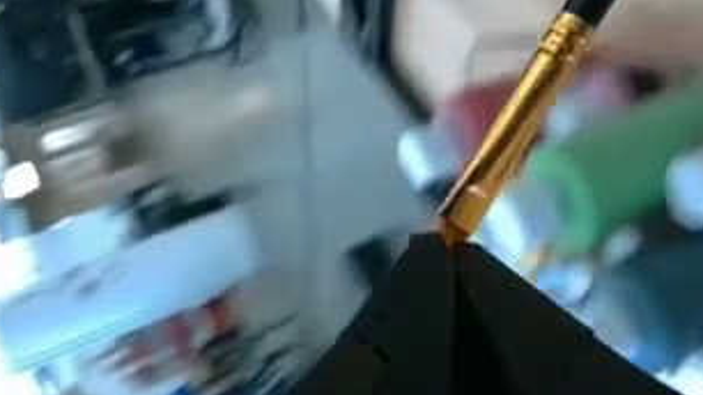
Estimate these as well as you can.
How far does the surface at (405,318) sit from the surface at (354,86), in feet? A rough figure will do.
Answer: ~11 feet
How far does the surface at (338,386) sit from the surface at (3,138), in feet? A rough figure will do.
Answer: ~15 feet
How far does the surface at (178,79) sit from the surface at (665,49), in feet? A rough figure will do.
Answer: ~15 feet
